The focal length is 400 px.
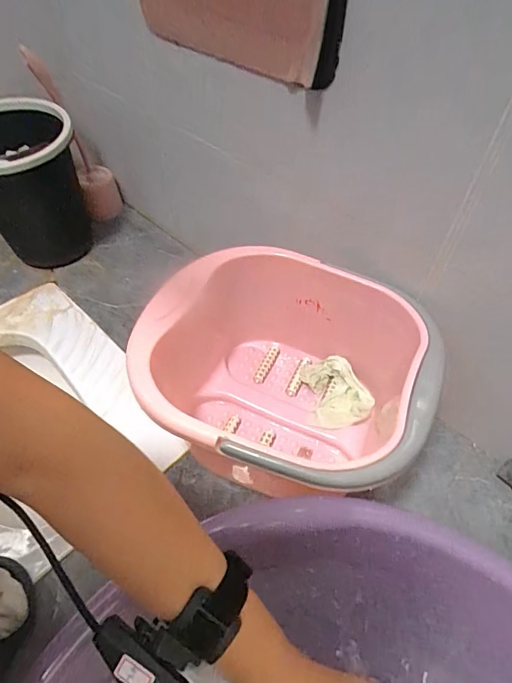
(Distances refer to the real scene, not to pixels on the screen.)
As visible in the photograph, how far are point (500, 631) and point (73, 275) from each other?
3.196 ft

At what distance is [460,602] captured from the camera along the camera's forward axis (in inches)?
15.64

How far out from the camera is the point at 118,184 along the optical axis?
110.6 cm

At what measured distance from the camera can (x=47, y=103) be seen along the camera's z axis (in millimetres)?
856

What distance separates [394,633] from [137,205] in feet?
3.58

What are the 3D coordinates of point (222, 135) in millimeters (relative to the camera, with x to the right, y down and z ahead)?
(-62, -382, 748)

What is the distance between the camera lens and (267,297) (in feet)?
2.29

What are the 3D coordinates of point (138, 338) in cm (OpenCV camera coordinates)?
(-15.4, -0.5, 53.2)

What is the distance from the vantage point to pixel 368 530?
1.306 feet

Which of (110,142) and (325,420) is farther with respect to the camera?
(110,142)

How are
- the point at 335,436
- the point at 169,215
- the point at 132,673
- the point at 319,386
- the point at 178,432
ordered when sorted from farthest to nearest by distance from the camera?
the point at 169,215 > the point at 319,386 > the point at 335,436 > the point at 178,432 > the point at 132,673

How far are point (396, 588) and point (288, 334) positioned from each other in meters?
0.43

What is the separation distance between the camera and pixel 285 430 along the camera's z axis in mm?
656

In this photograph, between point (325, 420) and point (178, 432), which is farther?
point (325, 420)

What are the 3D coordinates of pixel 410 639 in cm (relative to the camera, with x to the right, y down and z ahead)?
(16.6, 32.1, 43.4)

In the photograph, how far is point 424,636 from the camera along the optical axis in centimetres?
42.7

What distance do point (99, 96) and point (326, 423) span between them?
874 mm

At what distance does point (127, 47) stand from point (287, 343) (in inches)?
25.11

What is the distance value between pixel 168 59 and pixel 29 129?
1.255ft

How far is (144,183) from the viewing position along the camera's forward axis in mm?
1064

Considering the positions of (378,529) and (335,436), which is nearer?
(378,529)

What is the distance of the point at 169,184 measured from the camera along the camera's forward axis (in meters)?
1.06

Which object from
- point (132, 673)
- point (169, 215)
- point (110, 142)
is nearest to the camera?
point (132, 673)
